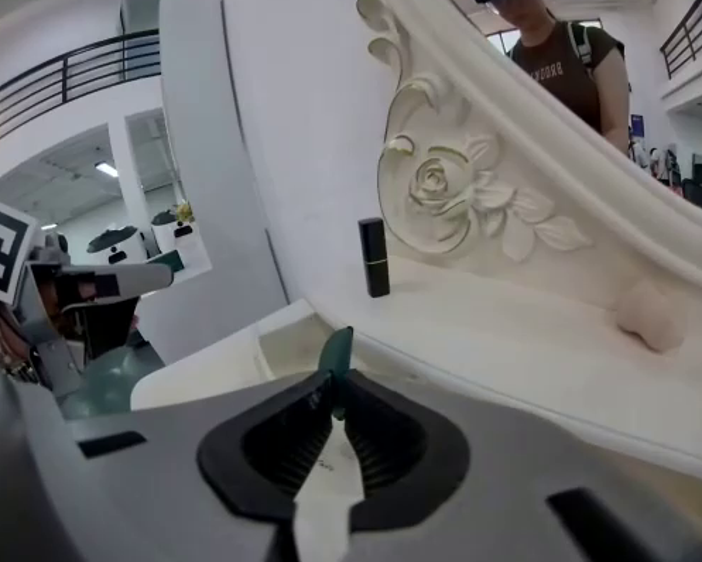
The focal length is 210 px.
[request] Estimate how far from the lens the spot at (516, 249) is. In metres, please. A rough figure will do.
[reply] It's 0.16 m away.
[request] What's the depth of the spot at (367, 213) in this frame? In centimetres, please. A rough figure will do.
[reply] The camera is 36 cm from the spot at (367, 213).
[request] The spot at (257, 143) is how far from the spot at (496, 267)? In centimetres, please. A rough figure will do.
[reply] Just about 72 cm.
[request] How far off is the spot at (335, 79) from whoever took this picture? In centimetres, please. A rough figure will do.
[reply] Somewhere near 27 cm.
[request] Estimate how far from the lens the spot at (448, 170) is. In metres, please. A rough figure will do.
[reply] About 0.16 m from the camera.
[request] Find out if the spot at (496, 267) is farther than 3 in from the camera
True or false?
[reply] True
